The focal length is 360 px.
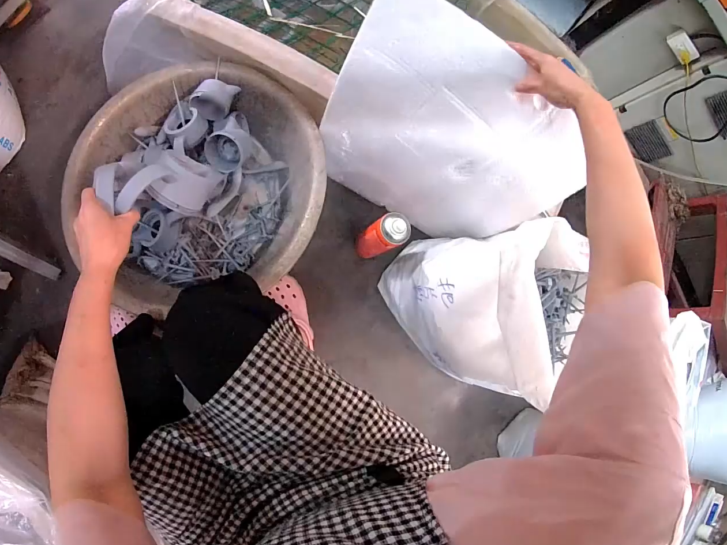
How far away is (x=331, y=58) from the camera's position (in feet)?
2.155

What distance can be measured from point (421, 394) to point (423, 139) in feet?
2.088

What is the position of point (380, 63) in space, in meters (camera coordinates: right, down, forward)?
(0.034, -0.324, 0.482)

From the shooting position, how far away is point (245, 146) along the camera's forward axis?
67.5 centimetres

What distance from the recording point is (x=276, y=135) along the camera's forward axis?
0.766 meters

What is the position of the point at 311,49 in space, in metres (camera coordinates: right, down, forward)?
(-0.099, -0.497, 0.667)

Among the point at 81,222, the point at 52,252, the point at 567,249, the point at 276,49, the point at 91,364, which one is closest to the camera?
the point at 91,364

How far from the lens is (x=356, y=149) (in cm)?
70.6

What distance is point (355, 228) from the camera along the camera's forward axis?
864 mm

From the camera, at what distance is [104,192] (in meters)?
0.324

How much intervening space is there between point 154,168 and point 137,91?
17.25 inches

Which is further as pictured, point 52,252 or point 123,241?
point 52,252

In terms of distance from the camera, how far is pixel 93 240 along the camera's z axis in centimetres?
28.7

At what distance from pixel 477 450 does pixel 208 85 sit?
1192mm

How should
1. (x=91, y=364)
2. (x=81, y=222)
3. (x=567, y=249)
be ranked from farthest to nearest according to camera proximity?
(x=567, y=249), (x=81, y=222), (x=91, y=364)

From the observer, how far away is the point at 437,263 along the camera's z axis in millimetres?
654

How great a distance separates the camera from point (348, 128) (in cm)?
65.3

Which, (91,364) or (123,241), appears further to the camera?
(123,241)

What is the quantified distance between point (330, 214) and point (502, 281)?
0.504 metres

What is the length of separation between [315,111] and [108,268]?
51.0cm

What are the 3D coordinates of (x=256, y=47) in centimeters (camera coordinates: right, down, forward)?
(-19.6, -45.0, 57.6)

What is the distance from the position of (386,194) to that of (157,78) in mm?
597

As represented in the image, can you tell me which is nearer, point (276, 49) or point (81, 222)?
point (81, 222)
